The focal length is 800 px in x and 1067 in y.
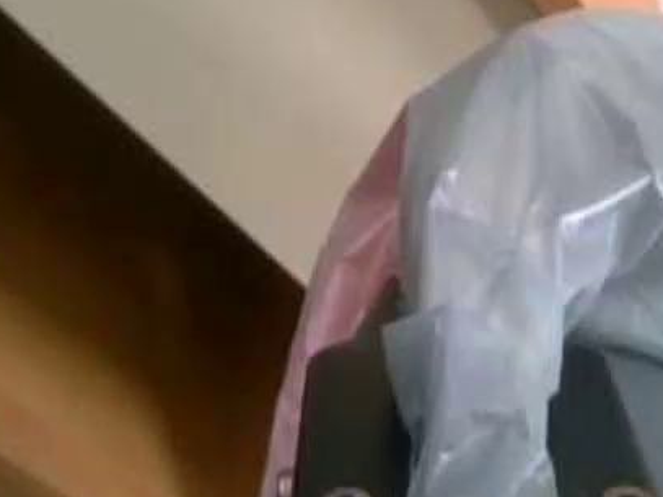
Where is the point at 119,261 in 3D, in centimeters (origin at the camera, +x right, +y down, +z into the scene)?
(-15.4, 0.8, 59.1)

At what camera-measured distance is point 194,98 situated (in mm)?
323

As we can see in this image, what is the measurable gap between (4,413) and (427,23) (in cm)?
32.3

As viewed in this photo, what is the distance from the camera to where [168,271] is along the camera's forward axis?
62.4 cm

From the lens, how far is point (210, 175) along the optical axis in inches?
13.51

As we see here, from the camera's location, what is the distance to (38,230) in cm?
54.8

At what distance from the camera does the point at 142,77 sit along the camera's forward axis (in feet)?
1.05

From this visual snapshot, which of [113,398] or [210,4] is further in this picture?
[113,398]

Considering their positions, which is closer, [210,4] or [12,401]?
[210,4]

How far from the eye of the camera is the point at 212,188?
0.35 metres

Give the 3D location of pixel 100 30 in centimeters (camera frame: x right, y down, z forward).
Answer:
(-8.7, -6.1, 30.9)

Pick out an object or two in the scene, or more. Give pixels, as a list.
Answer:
- garbage bag (500,417)

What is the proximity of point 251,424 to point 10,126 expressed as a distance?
0.23 metres

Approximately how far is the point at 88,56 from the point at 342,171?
0.345 ft

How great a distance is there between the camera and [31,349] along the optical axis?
50.9 centimetres

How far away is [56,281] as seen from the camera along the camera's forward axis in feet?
1.78
